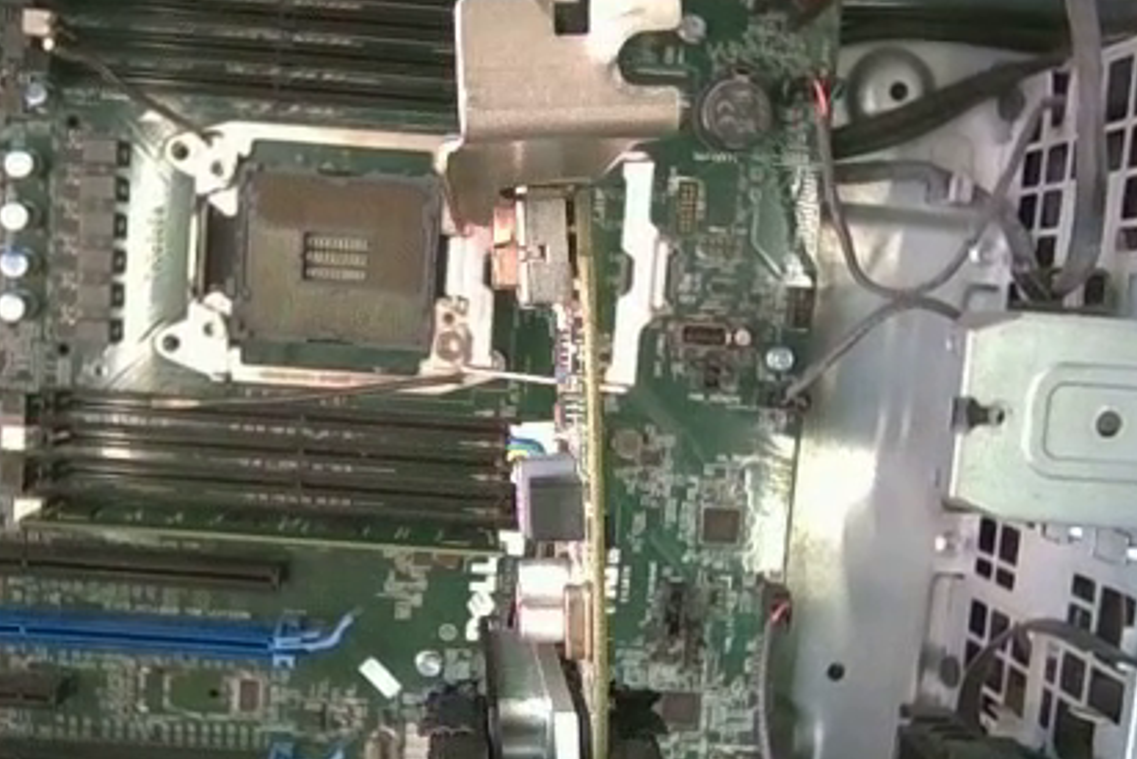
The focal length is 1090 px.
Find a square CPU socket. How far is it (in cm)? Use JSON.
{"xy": [338, 258], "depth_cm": 31.9}
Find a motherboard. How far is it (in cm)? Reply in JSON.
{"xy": [222, 429], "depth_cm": 32.3}
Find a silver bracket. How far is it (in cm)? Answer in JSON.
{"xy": [1094, 423], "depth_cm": 25.1}
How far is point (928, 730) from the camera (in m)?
0.282
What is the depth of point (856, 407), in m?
0.346
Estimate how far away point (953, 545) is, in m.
0.349
